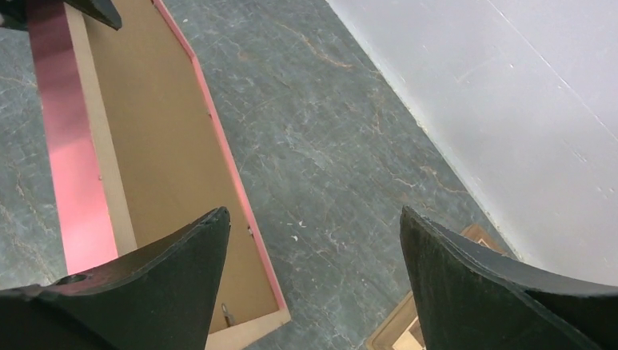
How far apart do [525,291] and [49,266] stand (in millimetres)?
497

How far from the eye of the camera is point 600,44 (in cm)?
43.6

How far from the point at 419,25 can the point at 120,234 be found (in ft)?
2.123

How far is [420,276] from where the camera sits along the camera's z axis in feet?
0.395

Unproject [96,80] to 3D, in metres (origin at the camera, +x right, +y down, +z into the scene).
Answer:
(-0.106, -0.047, 0.173)

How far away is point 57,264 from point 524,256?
2.388 feet

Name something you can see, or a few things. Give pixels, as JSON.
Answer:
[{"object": "plain brown backing board", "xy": [163, 141]}]

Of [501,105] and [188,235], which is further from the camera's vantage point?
[501,105]

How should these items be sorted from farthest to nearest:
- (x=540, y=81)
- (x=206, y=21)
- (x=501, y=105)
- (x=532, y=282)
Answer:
(x=206, y=21) → (x=501, y=105) → (x=540, y=81) → (x=532, y=282)

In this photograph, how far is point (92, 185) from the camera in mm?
144

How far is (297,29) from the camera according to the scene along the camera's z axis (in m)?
0.716

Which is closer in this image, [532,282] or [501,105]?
[532,282]

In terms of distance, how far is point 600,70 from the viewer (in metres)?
0.444

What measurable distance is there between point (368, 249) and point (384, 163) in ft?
0.550

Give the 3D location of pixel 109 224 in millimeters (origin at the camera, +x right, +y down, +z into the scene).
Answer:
(-79, 20, 138)

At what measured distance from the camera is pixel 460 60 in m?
0.598

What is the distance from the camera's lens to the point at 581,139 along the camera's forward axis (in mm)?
490

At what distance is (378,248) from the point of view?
541mm
